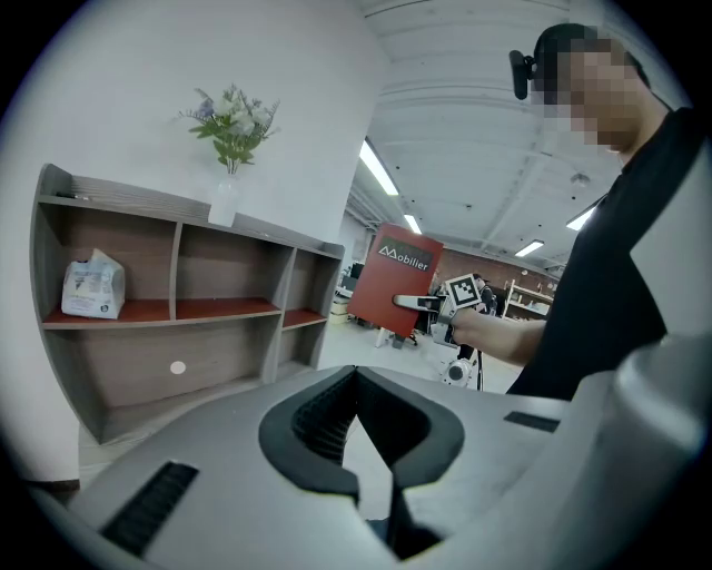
[request] How far do you reckon the spot at pixel 218,179 is from the spot at pixel 500,224, in m? Return JSON.
[reply] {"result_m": 3.93}
[request] Quick one: depth of the spot at pixel 260,279, in m? Return JSON.
[reply] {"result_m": 0.55}
[request] Checking: how far is the spot at pixel 437,177 from my camera right now, in m? Return JSON.
[reply] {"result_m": 2.20}
[request] How far into the scene is the spot at pixel 218,179, counting from the camera, in m? Return JSON.
[reply] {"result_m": 0.34}
[request] Tell me the distance between the spot at pixel 413,170 and the spot at pixel 437,177. Report lengths in m. Return JSON.
[reply] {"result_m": 0.40}
